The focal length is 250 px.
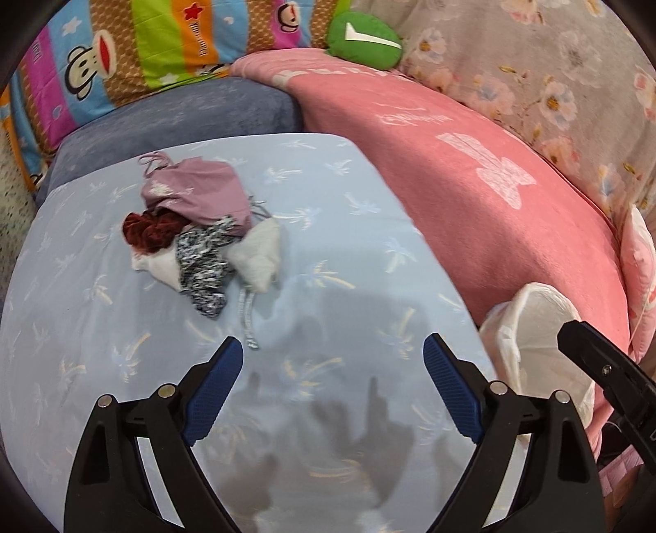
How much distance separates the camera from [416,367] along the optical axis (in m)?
0.208

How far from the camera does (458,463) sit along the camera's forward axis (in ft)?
0.509

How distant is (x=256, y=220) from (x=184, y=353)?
16.2 centimetres

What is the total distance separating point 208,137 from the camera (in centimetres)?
48.5

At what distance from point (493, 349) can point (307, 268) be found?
0.733 ft

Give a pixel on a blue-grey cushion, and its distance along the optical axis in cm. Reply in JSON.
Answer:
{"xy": [184, 110], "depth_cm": 47.3}

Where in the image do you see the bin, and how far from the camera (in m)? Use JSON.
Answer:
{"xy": [533, 328], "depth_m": 0.334}

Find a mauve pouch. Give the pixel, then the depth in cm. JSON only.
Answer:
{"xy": [197, 189], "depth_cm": 21.0}

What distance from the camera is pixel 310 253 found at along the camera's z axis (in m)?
0.260

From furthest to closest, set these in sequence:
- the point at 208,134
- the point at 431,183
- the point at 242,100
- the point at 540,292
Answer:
the point at 242,100 > the point at 208,134 > the point at 431,183 > the point at 540,292

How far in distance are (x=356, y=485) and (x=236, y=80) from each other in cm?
102.5

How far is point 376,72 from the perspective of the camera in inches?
28.69

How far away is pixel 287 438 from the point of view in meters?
0.157

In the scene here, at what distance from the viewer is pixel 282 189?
312 mm

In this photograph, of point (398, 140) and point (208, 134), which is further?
point (208, 134)

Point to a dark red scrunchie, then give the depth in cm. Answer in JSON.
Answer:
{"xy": [148, 233], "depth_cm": 18.6}

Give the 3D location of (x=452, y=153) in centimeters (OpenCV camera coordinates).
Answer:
(21.5, -20.8, 38.8)

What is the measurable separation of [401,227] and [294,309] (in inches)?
6.91

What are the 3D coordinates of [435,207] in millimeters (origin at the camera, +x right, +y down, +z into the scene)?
(183, -110, 419)

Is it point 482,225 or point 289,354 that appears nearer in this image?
point 289,354

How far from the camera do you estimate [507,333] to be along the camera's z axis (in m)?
0.226

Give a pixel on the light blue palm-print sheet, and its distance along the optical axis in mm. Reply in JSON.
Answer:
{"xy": [349, 213], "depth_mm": 306}
